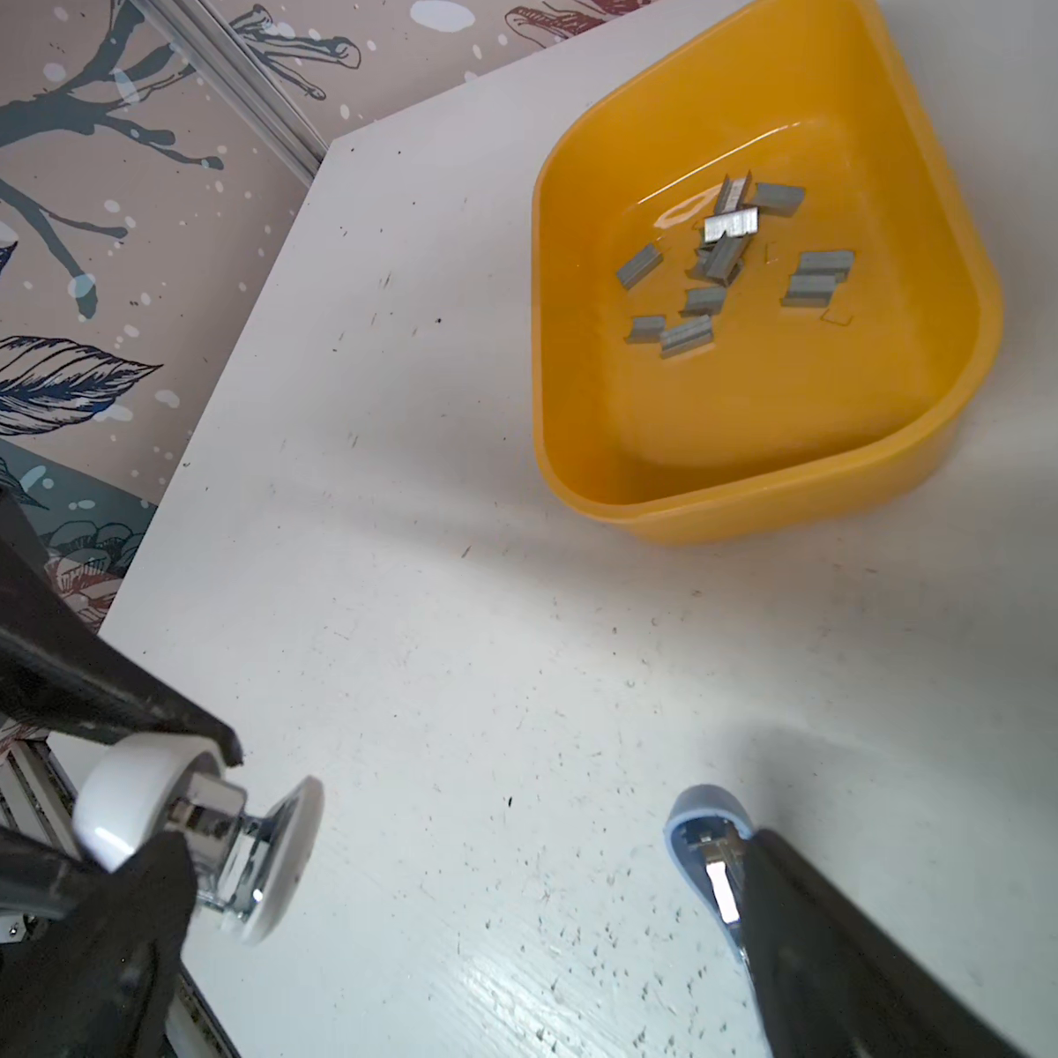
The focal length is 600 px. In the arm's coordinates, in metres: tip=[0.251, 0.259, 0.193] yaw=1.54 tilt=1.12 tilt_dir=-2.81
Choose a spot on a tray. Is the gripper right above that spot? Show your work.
Tray: pixel (766, 494)
Spot straight below the gripper: (715, 874)
Gap right in the picture ~ 0.047 m
Gap up in the picture ~ 0.105 m
Picture right, in the arm's axes = (cos(yaw), sin(yaw)) = (cos(1.54), sin(1.54)) = (0.031, 1.000)
Picture up, in the arm's axes = (-sin(yaw), cos(yaw)) = (-1.000, 0.031)
Move = gap right * picture right + gap up * picture up = 0.047 * (0.031, 1.000) + 0.105 * (-1.000, 0.031) = (-0.104, 0.050) m
Target = tip + move = (0.251, 0.259) + (-0.104, 0.050) = (0.147, 0.309) m
Distance to move = sqrt((-0.104)**2 + 0.050**2) = 0.115 m
Lined up (within 0.02 m)? 0.115 >= 0.02, so no
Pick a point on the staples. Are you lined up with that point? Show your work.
Staples: pixel (718, 267)
Spot straight below the gripper: (715, 874)
Gap right in the picture ~ 0.051 m
Gap up in the picture ~ 0.261 m
Picture right, in the arm's axes = (cos(yaw), sin(yaw)) = (cos(1.54), sin(1.54)) = (0.031, 1.000)
Picture up, in the arm's axes = (-sin(yaw), cos(yaw)) = (-1.000, 0.031)
Move = gap right * picture right + gap up * picture up = 0.051 * (0.031, 1.000) + 0.261 * (-1.000, 0.031) = (-0.259, 0.059) m
Target = tip + move = (0.251, 0.259) + (-0.259, 0.059) = (-0.008, 0.318) m
Distance to move = sqrt((-0.259)**2 + 0.059**2) = 0.266 m
Lined up (within 0.02 m)? 0.266 >= 0.02, so no
